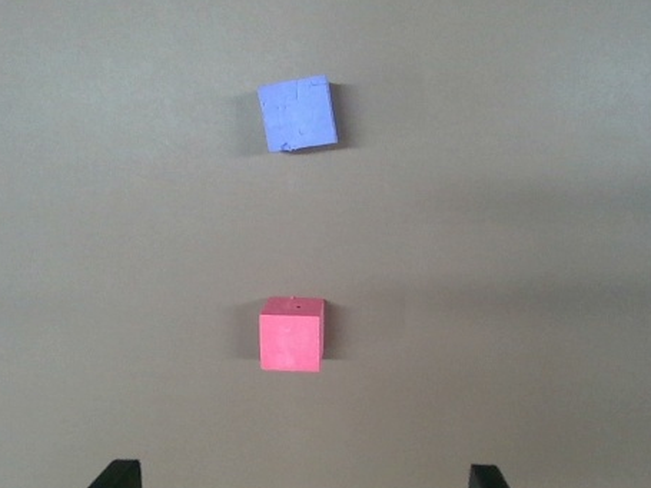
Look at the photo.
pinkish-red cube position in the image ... (291, 335)
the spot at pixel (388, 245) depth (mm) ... 583
